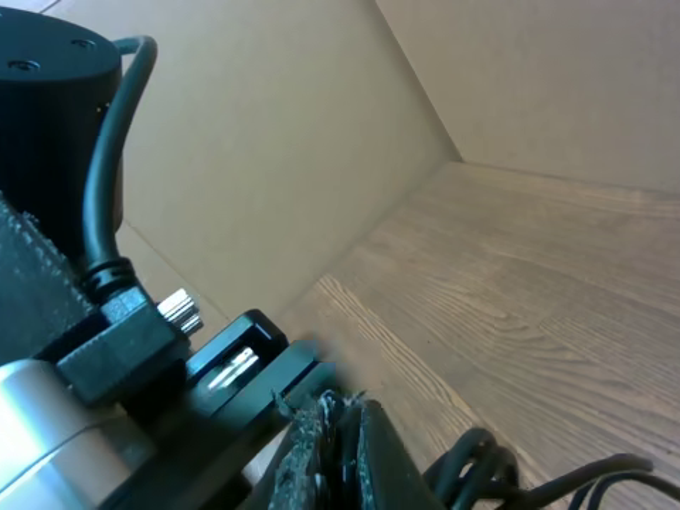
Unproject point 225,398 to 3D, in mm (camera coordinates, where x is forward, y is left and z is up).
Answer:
(122, 30, -38)

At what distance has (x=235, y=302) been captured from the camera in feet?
3.226

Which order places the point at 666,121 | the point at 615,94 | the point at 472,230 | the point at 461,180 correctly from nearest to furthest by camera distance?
the point at 666,121 → the point at 615,94 → the point at 472,230 → the point at 461,180

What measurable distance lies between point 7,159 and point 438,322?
0.618 m

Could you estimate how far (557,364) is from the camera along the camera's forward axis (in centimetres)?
50.5

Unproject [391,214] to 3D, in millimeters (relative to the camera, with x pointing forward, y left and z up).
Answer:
(1030, -117, 90)

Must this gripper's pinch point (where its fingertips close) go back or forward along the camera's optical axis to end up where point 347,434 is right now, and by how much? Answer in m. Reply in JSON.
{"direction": "back", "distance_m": 0.018}

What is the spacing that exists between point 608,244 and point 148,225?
0.773 metres

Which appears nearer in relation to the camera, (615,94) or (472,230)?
(615,94)

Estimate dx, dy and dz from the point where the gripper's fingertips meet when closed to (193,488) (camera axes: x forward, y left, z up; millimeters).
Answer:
(14, 37, -20)

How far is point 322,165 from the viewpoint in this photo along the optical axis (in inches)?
38.31

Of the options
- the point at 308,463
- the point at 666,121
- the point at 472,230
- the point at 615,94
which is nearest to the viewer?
the point at 308,463

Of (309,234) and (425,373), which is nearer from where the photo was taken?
(425,373)

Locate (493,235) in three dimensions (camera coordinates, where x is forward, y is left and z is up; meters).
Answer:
(0.747, -0.253, 0.031)

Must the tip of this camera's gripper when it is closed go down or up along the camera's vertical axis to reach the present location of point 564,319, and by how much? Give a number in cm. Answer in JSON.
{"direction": "down", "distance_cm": 4.3}

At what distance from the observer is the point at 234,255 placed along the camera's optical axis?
3.142 ft

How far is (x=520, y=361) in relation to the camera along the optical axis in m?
0.538

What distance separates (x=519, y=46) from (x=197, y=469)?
682 millimetres

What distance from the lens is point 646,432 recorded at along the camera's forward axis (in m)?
0.400

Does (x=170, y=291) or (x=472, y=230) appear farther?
(x=170, y=291)

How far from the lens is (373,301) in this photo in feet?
2.709

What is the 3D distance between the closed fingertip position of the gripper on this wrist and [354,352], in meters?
0.668

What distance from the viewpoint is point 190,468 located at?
0.111m

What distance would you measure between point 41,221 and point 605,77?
614 millimetres

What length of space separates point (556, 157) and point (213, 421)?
0.744m

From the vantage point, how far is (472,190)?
2.924 ft

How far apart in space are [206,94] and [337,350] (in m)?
0.528
